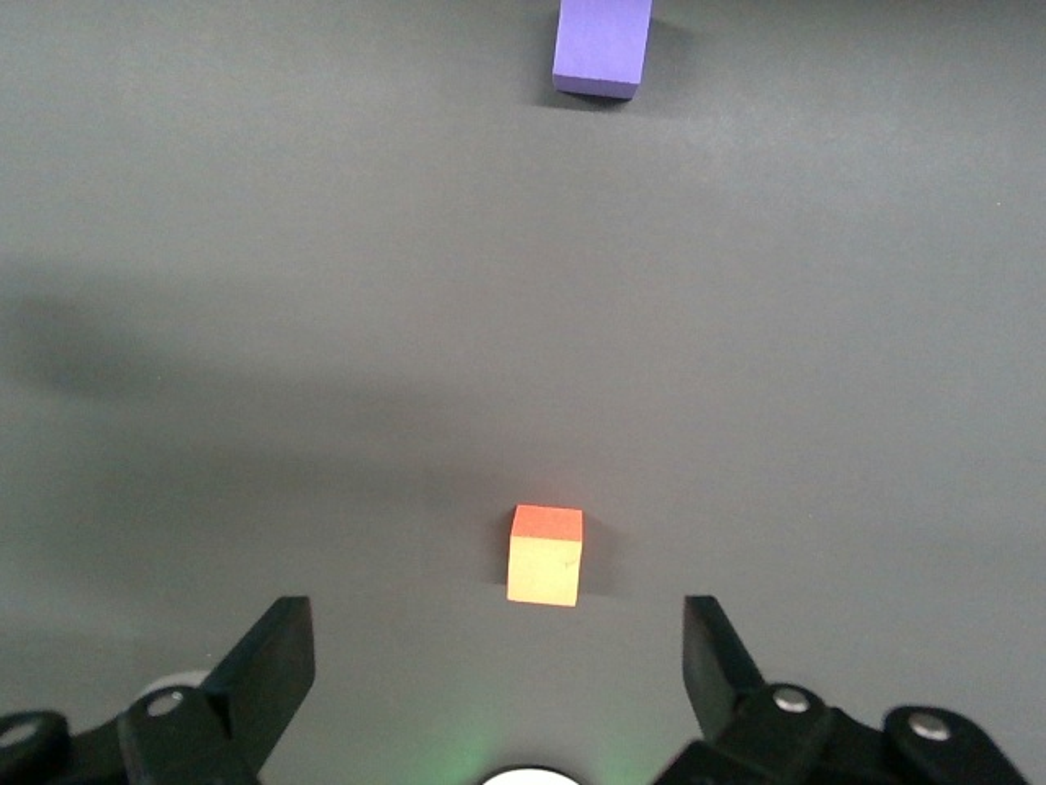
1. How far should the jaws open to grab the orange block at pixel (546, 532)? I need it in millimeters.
57mm
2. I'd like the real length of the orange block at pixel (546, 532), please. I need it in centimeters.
8.2cm
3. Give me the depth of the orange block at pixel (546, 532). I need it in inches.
21.2in
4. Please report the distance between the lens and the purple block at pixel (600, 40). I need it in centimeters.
42.7cm
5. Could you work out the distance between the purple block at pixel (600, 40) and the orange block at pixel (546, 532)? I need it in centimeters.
37.6cm
